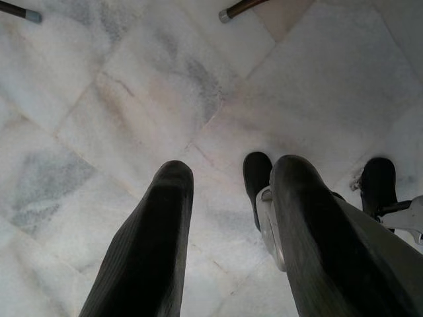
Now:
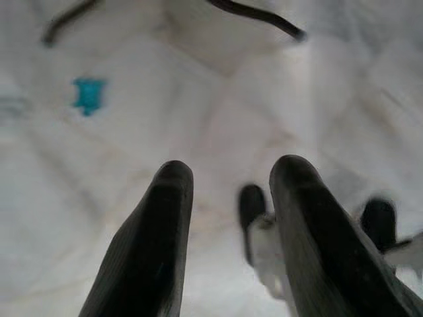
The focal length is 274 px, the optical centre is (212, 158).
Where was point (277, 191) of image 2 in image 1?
on the gripper
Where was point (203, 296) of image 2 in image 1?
[204, 287]
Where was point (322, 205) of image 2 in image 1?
on the gripper
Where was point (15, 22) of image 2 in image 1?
out of view
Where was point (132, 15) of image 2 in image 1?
out of view
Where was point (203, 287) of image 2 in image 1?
[205, 279]
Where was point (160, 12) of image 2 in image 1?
out of view
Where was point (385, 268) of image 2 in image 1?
on the gripper
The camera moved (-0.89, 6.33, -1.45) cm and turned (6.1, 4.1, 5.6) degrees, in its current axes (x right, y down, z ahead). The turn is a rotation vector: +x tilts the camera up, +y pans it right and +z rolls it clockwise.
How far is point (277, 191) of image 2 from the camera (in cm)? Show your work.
In image 1: it moves with the camera, so can't triangulate
Depth by eye ~ 9.2 cm
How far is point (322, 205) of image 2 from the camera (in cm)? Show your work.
In image 1: it moves with the camera, so can't triangulate
Depth by eye ~ 6.9 cm
